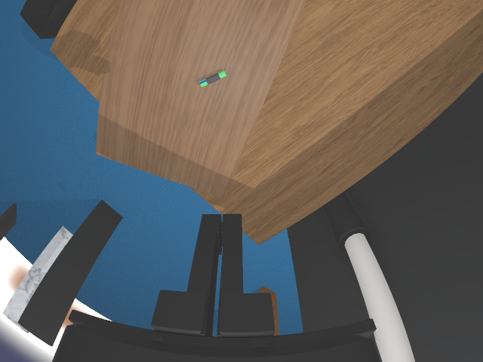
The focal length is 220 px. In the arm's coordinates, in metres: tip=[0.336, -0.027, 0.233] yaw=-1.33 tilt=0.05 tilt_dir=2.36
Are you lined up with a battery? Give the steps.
Battery: at (213, 78)
Spot straight below the gripper: (239, 119)
Error right in the picture ≈ -0.038 m
Error up in the picture ≈ 0.071 m
Picture right, in the arm's axes = (cos(yaw), sin(yaw)) = (cos(-1.33), sin(-1.33)) = (0.238, -0.971)
Picture up, in the arm's axes = (-sin(yaw), cos(yaw)) = (0.971, 0.238)
Move = error right · picture right + error up · picture up = -0.038 · (0.238, -0.971) + 0.071 · (0.971, 0.238) = (0.060, 0.054) m
Target = tip + move = (0.336, -0.027) + (0.060, 0.054) = (0.396, 0.027) m
Distance to move = √(0.060² + 0.054²) = 0.081 m
Lined up (within 0.02 m)? 0.081 ≥ 0.02, so no
